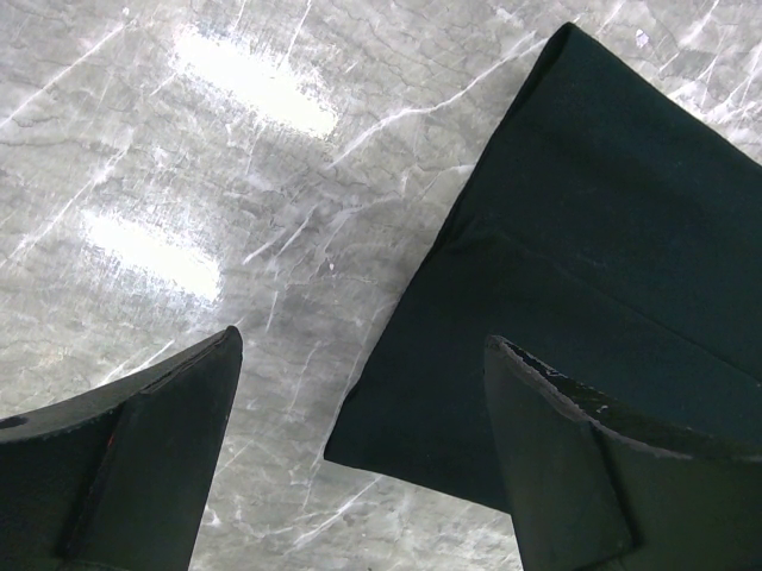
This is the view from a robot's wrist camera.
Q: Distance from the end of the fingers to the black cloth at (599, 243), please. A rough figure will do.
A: Distance from the claw tips to the black cloth at (599, 243) is estimated at 15 cm.
